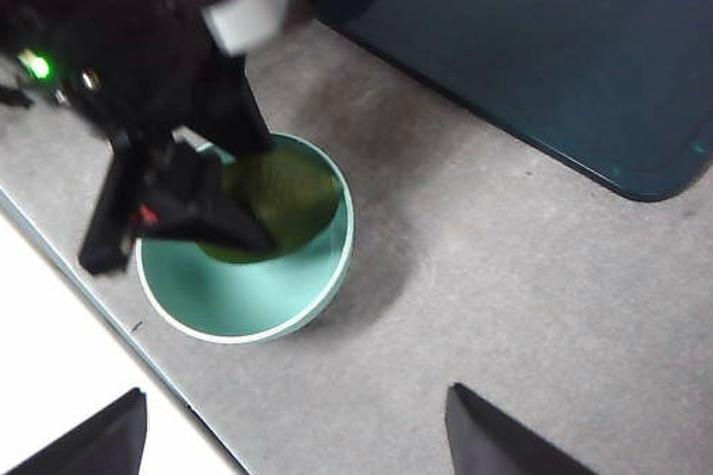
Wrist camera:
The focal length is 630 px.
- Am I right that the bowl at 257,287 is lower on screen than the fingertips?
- No.
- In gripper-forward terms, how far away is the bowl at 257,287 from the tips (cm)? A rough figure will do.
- I'd say 23 centimeters.
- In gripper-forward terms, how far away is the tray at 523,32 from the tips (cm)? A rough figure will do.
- I'd say 30 centimeters.
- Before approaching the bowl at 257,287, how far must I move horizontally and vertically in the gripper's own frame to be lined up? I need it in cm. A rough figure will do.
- It's 2 centimeters left and 8 centimeters down.
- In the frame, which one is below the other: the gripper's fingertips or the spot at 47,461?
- The spot at 47,461 appears below the gripper's fingertips in the frame.
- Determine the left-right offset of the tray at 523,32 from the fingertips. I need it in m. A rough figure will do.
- I'd say 0.14 meters right.
